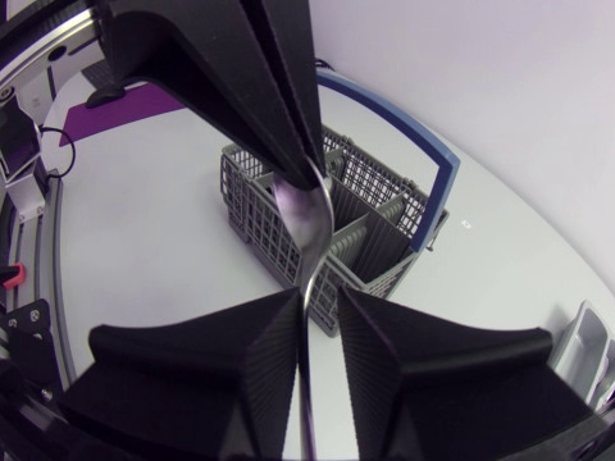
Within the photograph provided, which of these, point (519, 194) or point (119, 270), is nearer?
point (119, 270)

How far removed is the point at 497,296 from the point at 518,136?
427 millimetres

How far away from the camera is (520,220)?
507 millimetres

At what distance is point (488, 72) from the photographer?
529 millimetres

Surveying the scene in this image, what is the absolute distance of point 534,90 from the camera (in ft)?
1.476

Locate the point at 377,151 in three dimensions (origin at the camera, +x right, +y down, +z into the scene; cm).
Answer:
(14.6, -16.6, 58.5)

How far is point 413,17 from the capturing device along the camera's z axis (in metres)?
0.621

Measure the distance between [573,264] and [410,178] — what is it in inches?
17.05

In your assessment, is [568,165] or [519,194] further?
[519,194]

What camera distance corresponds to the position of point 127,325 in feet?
0.885

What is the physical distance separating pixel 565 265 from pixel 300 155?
0.650 meters

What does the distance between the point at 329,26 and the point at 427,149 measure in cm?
98.4

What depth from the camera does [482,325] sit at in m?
0.328

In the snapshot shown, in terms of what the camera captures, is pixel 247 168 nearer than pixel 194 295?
No

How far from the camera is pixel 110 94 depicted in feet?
1.952

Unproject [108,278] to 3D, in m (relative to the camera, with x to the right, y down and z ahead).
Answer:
(-0.251, 0.063, 0.301)

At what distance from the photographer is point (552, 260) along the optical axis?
1.426ft

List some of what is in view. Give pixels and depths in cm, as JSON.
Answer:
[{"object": "spoon", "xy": [308, 217], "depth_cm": 10.5}]
